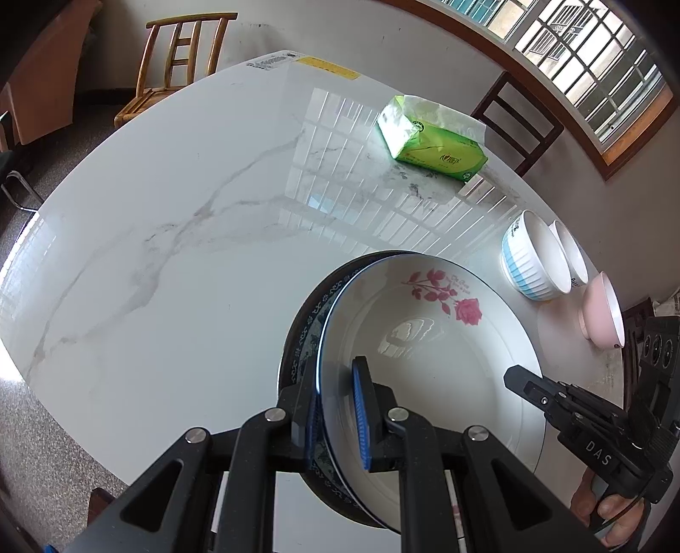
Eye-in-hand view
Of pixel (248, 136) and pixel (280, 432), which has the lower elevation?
pixel (248, 136)
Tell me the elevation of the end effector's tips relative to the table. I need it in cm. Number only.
4.1
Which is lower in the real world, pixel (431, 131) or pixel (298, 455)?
pixel (431, 131)
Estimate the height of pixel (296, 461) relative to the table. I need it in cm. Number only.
9.1
